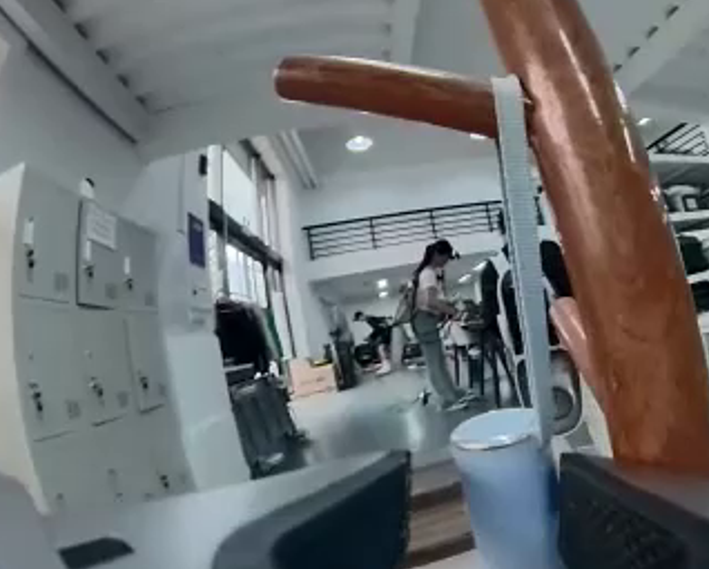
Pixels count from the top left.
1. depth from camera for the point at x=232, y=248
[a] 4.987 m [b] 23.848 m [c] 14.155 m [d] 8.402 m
a
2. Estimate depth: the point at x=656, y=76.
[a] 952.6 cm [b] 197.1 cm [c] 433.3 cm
b
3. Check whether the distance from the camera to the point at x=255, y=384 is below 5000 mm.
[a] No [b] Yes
b
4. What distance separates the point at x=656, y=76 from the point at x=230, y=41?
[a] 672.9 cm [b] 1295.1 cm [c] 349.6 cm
c
